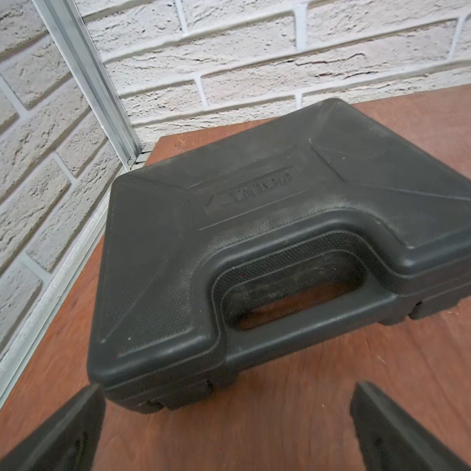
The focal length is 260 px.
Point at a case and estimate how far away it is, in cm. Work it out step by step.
Position in the image: (267, 245)
Endpoints: (93, 312), (464, 176)
Span in the image = √((464 - 93)² + (312 - 176)²) = 395 px
Real span ≈ 24.2 cm
Depth = focal length × real span / span in the image = 260 × 24.2 / 395 = 15.9 cm
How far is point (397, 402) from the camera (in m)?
0.149
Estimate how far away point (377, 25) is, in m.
0.358
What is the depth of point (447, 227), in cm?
14.0
